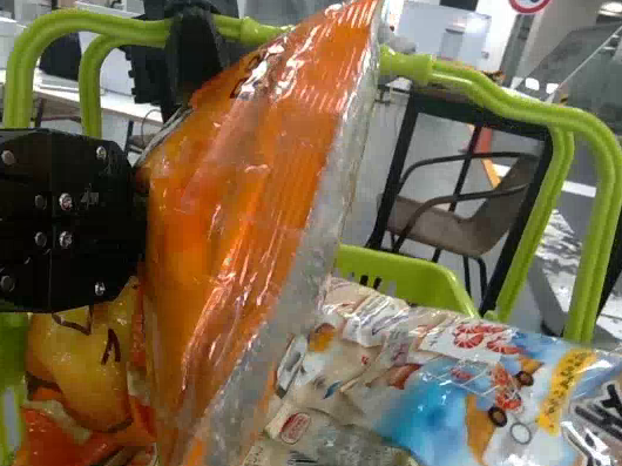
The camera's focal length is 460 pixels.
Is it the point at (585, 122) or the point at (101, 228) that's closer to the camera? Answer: The point at (101, 228).
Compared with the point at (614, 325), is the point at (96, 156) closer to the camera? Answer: Yes.
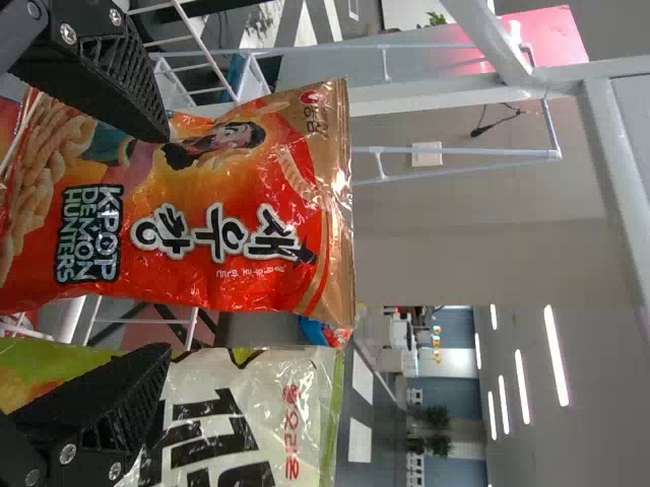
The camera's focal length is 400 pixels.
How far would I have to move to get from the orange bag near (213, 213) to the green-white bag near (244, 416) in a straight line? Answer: 10.3 cm.
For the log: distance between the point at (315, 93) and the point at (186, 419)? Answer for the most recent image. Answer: 20.4 cm.
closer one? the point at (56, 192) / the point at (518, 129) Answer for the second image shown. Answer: The point at (56, 192).
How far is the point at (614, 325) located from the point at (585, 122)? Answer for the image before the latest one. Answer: 241.2 cm.
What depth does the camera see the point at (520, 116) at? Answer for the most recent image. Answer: 153.9 cm.
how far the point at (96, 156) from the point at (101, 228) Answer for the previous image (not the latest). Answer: 2.3 cm.
